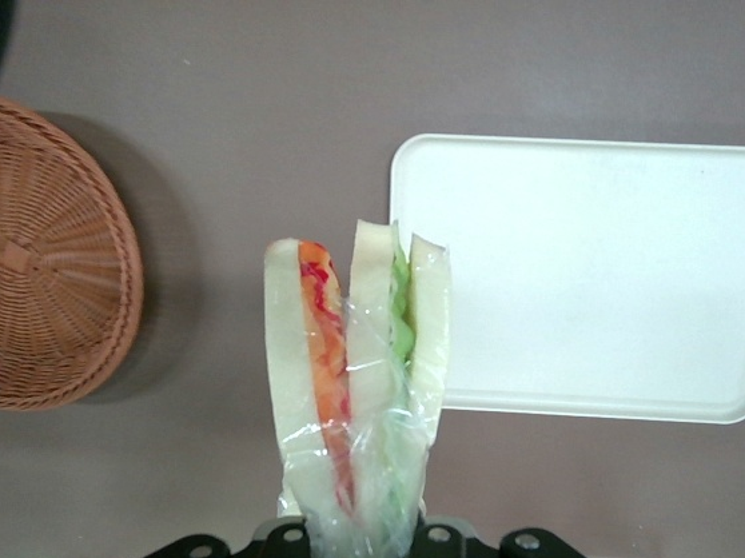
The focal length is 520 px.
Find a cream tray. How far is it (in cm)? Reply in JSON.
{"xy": [605, 272], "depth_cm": 49.8}
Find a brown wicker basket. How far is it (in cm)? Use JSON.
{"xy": [44, 260], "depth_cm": 51.1}
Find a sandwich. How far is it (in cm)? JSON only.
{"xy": [355, 381], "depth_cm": 15.6}
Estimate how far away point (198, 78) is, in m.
0.474
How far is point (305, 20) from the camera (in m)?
0.459
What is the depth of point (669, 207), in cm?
48.0
